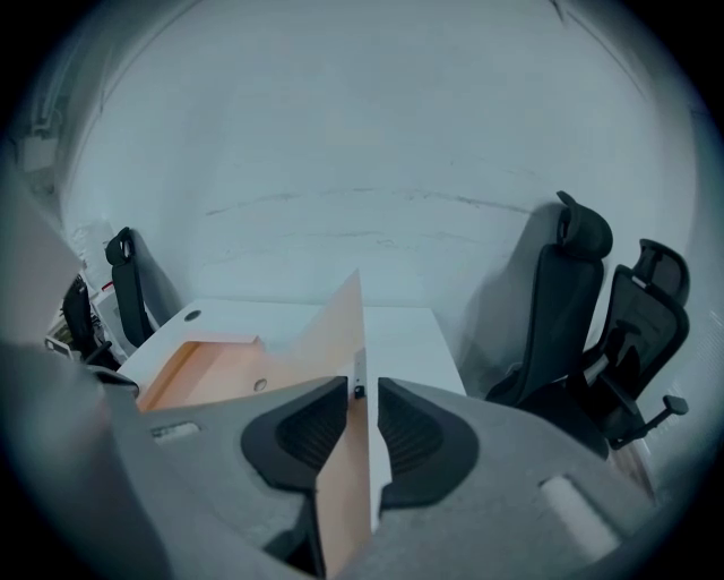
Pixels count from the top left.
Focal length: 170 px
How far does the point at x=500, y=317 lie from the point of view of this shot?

approx. 51.6cm

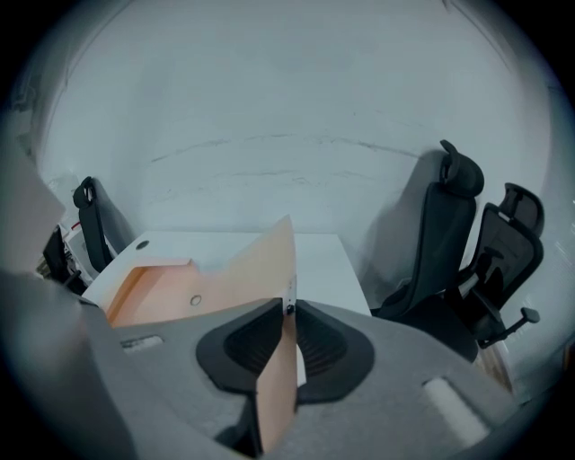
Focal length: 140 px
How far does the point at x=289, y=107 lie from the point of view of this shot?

approx. 29.5cm

